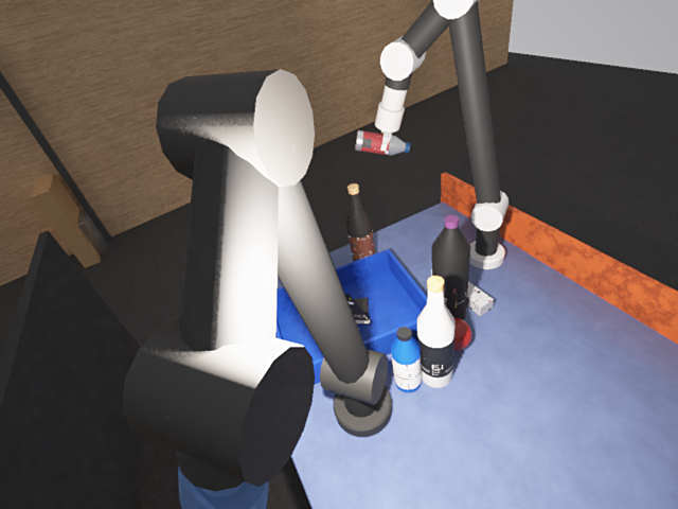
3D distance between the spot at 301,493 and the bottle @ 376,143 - 123.3 centimeters
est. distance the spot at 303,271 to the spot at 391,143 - 71.8 centimeters
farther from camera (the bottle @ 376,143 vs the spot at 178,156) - the bottle @ 376,143
